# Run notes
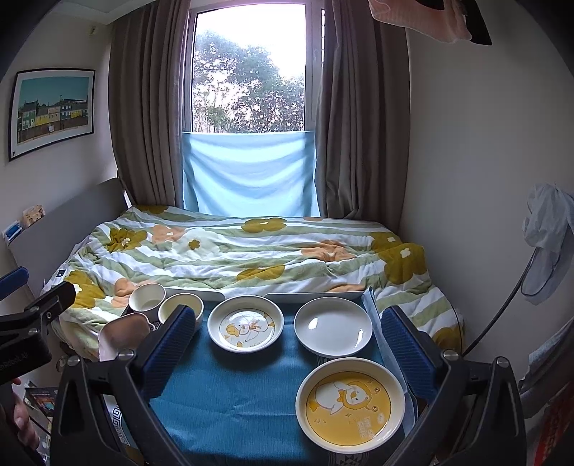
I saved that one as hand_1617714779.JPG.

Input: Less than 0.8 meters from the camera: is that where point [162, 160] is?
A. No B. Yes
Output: A. No
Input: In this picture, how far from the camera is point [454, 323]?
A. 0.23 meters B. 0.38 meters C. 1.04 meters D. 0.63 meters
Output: D. 0.63 meters
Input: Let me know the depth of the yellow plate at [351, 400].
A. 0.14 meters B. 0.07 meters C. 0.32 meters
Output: C. 0.32 meters
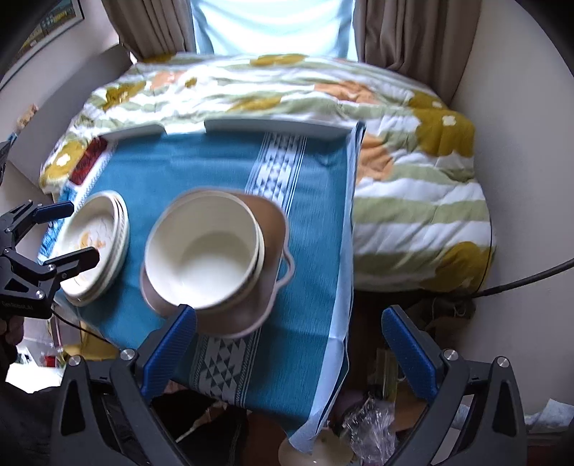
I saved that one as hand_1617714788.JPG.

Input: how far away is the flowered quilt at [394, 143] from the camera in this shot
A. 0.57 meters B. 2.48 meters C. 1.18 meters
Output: A. 0.57 meters
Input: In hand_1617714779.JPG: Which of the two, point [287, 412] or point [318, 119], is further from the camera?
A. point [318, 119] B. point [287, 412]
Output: A. point [318, 119]
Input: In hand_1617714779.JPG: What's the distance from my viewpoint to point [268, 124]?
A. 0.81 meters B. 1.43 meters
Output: B. 1.43 meters
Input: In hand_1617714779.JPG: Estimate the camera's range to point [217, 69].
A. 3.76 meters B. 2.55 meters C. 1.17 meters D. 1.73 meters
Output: C. 1.17 meters
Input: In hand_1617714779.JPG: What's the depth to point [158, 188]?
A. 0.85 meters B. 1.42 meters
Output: B. 1.42 meters
